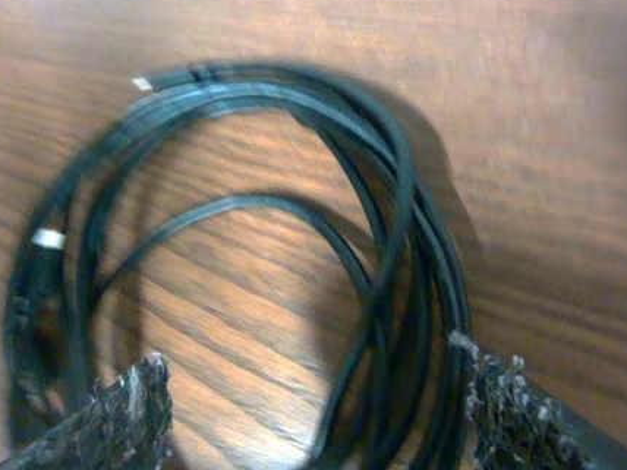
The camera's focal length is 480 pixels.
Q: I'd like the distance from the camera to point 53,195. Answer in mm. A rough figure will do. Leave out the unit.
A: 198
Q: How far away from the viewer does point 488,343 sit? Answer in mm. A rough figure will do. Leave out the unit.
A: 125
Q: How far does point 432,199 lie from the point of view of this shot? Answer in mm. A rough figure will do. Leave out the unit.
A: 140
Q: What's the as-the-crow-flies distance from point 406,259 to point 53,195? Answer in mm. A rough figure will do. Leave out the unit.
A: 151
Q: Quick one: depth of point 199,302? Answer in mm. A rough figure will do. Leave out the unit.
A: 160
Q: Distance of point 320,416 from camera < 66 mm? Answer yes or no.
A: No.
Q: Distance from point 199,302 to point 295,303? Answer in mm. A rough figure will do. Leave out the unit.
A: 35
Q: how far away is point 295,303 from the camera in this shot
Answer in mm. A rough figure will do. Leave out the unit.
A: 148
